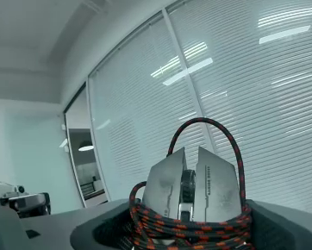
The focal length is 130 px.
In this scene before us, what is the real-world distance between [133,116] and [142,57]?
51.9 cm

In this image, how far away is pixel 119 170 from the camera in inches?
46.51

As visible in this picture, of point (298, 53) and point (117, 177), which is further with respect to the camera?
point (117, 177)

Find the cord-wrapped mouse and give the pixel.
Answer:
(196, 178)

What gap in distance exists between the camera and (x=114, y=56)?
4.377 feet

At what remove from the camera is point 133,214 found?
3.11 inches

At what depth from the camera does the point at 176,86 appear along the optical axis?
0.885m

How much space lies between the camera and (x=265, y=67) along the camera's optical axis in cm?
56.1

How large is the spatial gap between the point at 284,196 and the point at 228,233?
82.8cm

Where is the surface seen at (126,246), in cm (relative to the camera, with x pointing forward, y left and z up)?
(7.3, 2.6, -8.5)

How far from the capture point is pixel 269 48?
542 mm

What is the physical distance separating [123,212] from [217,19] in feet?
3.803

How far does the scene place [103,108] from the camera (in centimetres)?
136.6

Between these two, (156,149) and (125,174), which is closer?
(156,149)

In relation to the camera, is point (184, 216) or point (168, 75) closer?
point (184, 216)

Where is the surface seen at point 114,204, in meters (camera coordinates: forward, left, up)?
(0.087, 0.033, -0.057)

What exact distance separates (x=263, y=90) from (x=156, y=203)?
31.89 inches

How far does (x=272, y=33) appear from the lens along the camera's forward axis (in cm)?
52.5
